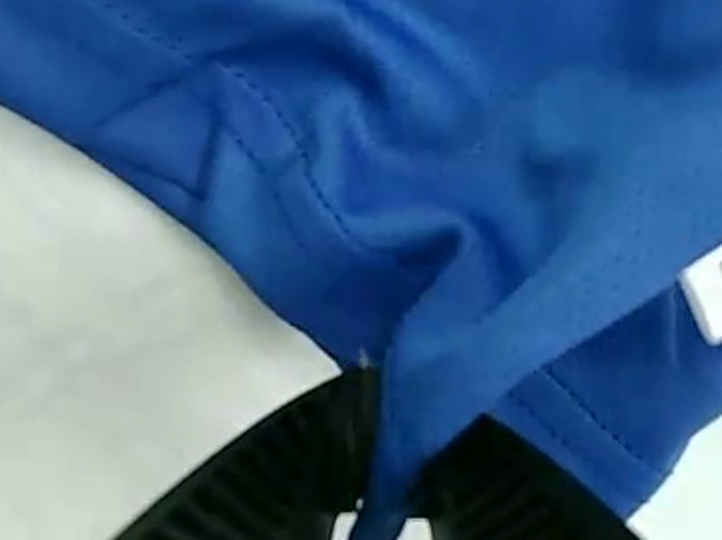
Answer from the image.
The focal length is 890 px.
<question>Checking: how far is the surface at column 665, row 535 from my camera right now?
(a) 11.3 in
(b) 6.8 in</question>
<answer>(b) 6.8 in</answer>
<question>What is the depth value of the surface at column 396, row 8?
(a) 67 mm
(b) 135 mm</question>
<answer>(b) 135 mm</answer>
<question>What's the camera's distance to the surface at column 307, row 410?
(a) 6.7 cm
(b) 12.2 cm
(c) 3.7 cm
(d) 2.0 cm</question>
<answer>(b) 12.2 cm</answer>
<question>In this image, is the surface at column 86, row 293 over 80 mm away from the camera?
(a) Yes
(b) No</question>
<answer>(a) Yes</answer>
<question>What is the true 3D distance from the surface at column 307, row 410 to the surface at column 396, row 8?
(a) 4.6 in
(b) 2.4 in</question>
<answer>(b) 2.4 in</answer>
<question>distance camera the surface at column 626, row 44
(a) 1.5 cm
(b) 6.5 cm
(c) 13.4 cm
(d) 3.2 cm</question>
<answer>(c) 13.4 cm</answer>
